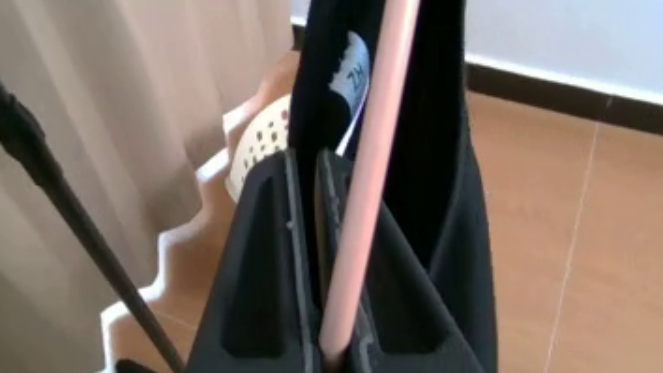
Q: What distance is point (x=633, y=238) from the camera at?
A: 1.31 m
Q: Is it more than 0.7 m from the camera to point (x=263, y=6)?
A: yes
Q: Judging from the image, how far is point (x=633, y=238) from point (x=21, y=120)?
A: 1.21 m
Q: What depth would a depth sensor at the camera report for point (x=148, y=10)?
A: 0.96 m
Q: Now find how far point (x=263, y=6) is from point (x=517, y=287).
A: 0.81 m
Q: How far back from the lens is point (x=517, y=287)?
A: 1.26 m
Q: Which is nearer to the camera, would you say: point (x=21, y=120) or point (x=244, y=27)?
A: point (x=21, y=120)
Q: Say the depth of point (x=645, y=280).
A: 1.25 m
